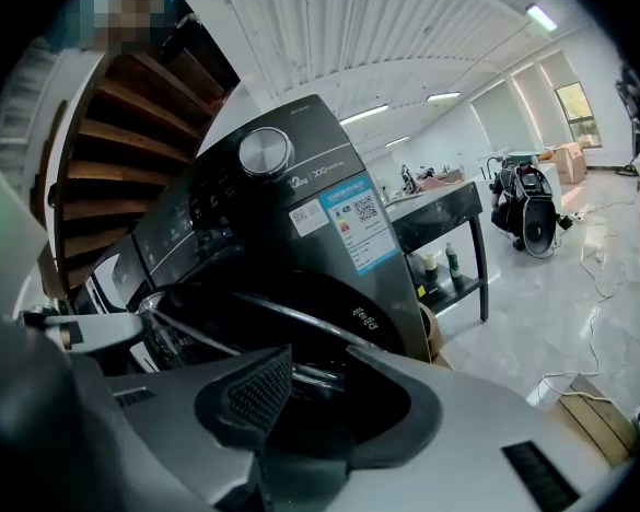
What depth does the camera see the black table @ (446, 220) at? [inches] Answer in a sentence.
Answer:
The black table @ (446, 220) has a depth from the camera of 23.2 inches.
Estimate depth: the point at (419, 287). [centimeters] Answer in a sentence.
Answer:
In camera coordinates, the point at (419, 287) has a depth of 86.1 centimeters.
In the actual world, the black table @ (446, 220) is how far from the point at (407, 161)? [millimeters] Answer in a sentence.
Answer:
The black table @ (446, 220) and the point at (407, 161) sit about 6070 millimeters from each other.
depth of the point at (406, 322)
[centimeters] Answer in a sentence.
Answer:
The point at (406, 322) lies at roughly 23.0 centimeters from the camera.
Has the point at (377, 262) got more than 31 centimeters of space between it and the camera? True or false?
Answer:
False.
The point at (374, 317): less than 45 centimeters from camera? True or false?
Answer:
True.
